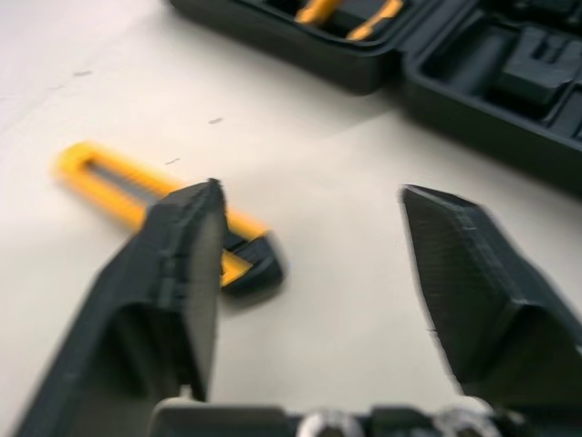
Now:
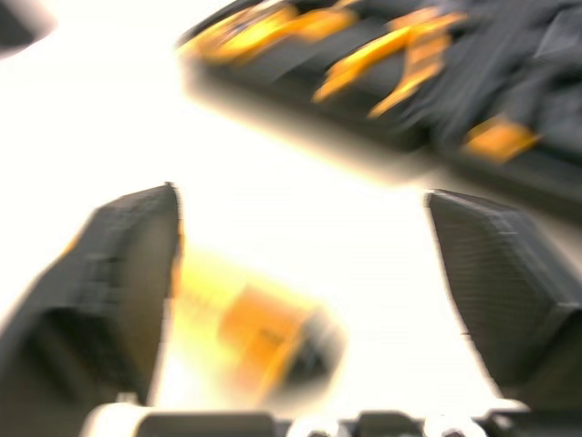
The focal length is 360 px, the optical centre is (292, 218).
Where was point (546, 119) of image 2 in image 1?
[508, 57]
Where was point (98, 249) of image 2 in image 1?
on the gripper
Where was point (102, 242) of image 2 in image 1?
on the gripper
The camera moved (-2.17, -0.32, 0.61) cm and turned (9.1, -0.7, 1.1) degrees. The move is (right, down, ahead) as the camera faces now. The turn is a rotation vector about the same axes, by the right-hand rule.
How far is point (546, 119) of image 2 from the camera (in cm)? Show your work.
Match in image 1: (508, 57)
Lens distortion: small
Without the rotation = (508, 57) rotated by (-9.1, 0.7, -1.1) degrees = (499, 117)
Disparity in x = 499 - 546 = -47 px
Pixels from centre = 499 - 292 = 207 px
Depth = (focal length * move right - pixels from centre * move ahead) / disparity = (360 * (-2.17) - 207 * 0.61) / (-47) = (-781.2 - 126.27) / (-47) = -907.47 / (-47) = 19.3 cm
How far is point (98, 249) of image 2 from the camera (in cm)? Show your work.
Match in image 1: it moves with the camera, so can't triangulate
Depth by eye: about 6.2 cm
